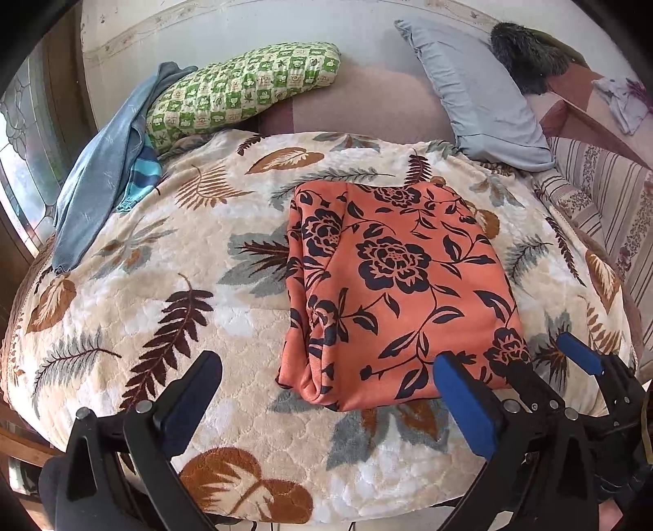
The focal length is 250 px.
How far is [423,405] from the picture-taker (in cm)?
19.4

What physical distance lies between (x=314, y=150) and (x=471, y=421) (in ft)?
1.88

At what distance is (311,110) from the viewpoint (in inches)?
21.27

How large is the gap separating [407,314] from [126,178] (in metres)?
0.61

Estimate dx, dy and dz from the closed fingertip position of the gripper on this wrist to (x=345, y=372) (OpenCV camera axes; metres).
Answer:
(0.015, 0.032, 0.044)

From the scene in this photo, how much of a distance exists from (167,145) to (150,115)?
0.327 feet

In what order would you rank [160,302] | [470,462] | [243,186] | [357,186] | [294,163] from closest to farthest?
[470,462], [160,302], [357,186], [243,186], [294,163]

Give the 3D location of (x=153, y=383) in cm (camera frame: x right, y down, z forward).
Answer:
(-16.9, 10.0, 18.8)

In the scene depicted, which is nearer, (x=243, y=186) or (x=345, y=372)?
(x=345, y=372)

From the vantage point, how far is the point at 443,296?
0.21 meters

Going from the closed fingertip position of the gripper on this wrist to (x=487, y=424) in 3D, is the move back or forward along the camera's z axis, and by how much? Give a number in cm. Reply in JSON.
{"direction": "back", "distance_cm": 7.2}

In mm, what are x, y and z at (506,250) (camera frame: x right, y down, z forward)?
(307, -53, 342)

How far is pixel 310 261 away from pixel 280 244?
4.54 inches

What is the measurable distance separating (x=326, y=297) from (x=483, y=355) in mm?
147

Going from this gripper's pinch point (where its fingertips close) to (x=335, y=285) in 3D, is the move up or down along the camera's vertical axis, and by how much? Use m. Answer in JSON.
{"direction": "up", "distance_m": 0.032}

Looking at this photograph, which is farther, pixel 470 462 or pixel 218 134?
pixel 218 134

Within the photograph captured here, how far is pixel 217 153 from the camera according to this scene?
0.48m

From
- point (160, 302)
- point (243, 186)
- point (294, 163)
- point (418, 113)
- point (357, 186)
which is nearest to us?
point (160, 302)

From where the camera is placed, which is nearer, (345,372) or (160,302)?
(345,372)

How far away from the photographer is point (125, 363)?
7.63 inches

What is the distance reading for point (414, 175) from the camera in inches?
18.26

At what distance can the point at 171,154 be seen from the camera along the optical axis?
48.0 centimetres

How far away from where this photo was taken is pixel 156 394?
0.18m

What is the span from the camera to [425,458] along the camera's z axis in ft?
0.54

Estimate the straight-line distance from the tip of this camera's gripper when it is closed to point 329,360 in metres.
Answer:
0.04

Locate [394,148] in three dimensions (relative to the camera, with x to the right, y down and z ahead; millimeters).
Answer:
(169, -328, 538)

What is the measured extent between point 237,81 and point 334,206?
0.47 meters
